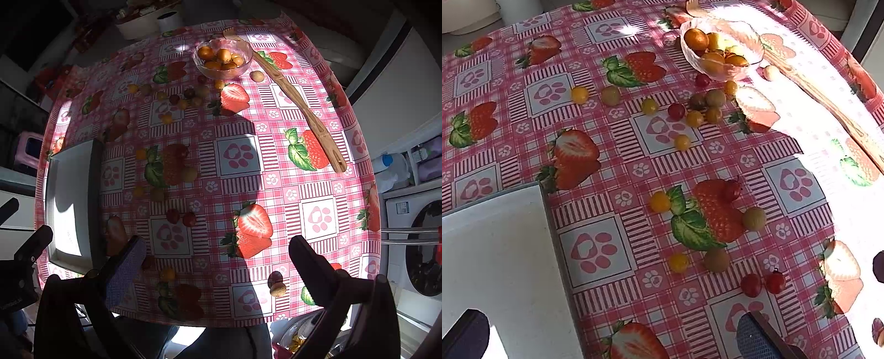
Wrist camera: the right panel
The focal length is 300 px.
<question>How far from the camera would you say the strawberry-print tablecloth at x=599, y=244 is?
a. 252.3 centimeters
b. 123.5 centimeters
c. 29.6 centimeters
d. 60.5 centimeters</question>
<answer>c.</answer>
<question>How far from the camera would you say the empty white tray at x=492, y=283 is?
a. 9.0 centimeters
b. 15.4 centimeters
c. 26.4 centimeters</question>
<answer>c.</answer>
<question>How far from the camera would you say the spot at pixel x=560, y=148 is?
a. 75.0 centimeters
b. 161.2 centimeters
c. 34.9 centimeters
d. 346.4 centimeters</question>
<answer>c.</answer>
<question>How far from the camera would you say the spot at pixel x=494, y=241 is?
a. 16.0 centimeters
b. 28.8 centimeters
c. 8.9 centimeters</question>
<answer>b.</answer>
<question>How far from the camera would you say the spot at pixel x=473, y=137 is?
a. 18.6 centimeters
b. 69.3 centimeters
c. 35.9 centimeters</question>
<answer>c.</answer>
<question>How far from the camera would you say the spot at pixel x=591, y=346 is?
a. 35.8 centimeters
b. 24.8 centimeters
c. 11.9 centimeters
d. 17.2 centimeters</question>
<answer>b.</answer>
